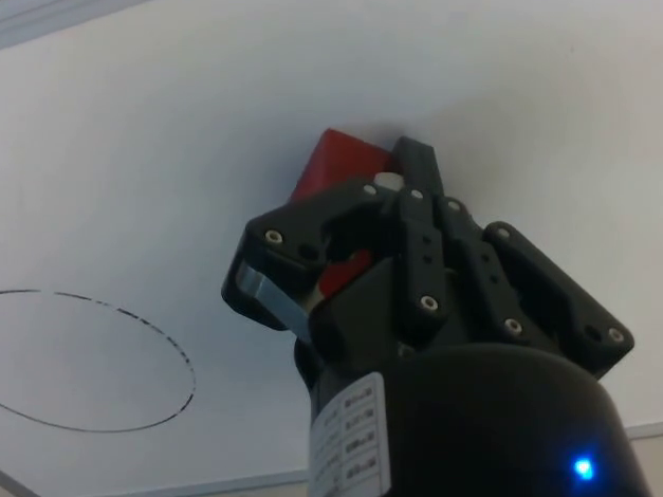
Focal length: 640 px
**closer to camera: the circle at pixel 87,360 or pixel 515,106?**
Pixel 515,106

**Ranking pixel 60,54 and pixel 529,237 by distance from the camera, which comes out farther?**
Pixel 529,237

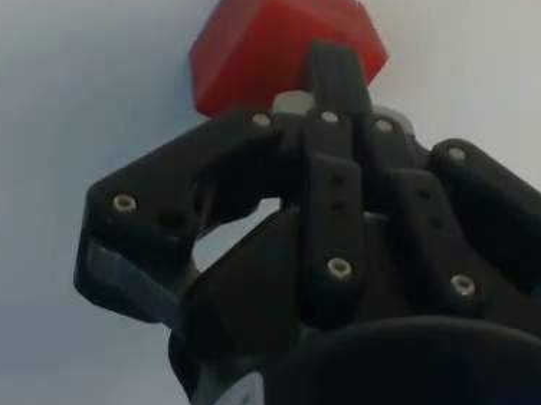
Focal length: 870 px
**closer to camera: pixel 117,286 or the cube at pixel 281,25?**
Pixel 117,286

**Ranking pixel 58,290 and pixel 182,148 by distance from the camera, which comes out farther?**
Pixel 58,290

